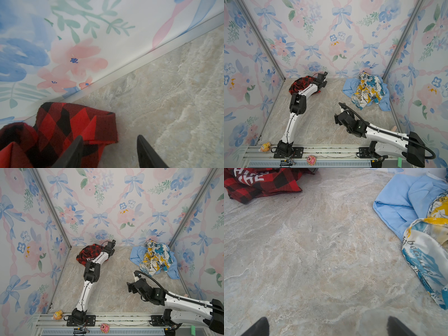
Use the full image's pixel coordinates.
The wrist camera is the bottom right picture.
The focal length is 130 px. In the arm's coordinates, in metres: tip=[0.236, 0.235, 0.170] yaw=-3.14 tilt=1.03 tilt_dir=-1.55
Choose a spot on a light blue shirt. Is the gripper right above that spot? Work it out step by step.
Light blue shirt: pixel (397, 205)
Spot straight below the gripper: (331, 330)
Gap right in the image ≈ 0.197 m
Gap up in the image ≈ 0.296 m
Image right, in the arm's axes = (cos(yaw), sin(yaw)) = (cos(-3.14), sin(-3.14)) = (-1.000, -0.002)
Image up, in the arm's axes = (-sin(yaw), cos(yaw)) = (0.002, -1.000)
Move = gap right * image right + gap up * image up = 0.197 * (-1.000, -0.002) + 0.296 * (0.002, -1.000) = (-0.196, -0.296) m
Goal = tip + move = (0.236, 0.235) + (-0.196, -0.296) = (0.040, -0.061) m
Length of the move = sqrt((-0.196)^2 + (-0.296)^2) = 0.355 m
Lined up (within 0.02 m)? 0.355 >= 0.02, so no
